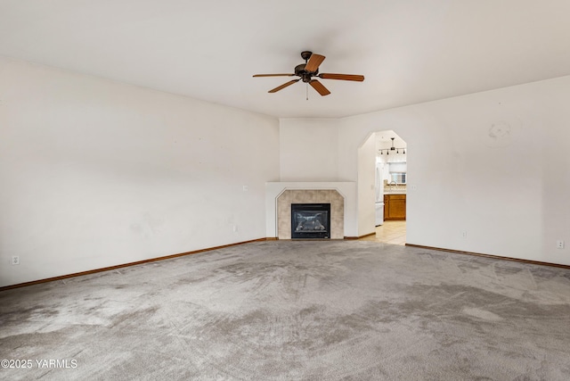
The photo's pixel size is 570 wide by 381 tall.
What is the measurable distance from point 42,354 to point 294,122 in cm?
545

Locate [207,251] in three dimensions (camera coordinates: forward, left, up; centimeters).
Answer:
(508, 139, -108)

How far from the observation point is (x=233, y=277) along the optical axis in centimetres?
362

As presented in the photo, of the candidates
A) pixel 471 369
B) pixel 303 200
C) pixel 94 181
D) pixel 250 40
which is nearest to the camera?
pixel 471 369

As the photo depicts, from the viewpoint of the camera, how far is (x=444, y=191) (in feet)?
16.4

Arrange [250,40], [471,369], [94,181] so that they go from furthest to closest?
1. [94,181]
2. [250,40]
3. [471,369]

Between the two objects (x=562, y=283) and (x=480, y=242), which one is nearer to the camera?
(x=562, y=283)

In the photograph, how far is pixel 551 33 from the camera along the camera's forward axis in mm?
2746

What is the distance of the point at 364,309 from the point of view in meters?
2.71

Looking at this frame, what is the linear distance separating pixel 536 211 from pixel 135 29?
5.61m

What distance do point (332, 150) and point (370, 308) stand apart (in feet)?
13.8

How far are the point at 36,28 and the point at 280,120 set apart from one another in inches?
170

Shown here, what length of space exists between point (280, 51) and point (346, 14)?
88 cm

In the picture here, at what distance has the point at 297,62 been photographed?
3.40 m

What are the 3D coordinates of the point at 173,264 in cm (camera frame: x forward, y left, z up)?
(429, 169, -111)

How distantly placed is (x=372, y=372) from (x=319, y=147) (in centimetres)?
505

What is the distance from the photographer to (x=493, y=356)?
1.96 meters

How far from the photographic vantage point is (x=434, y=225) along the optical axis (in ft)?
16.9

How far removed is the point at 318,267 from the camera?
4070 mm

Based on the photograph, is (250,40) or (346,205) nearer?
(250,40)

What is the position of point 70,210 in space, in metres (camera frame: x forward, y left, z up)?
(3.69, 2.78, -0.25)

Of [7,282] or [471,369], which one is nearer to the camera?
[471,369]

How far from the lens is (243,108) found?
18.2 feet
